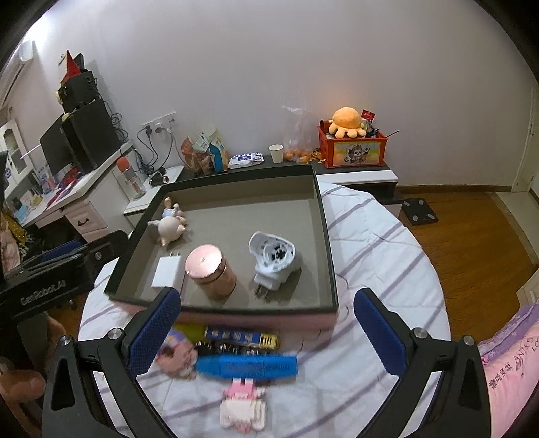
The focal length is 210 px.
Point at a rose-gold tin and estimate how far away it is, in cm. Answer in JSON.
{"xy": [206, 265], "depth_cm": 21.6}
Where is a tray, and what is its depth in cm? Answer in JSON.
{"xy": [225, 207], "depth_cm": 36.4}
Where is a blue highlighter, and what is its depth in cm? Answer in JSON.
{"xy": [221, 365], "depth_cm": 17.0}
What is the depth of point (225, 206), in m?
0.365
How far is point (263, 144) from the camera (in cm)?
112.2
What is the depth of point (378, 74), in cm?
75.9
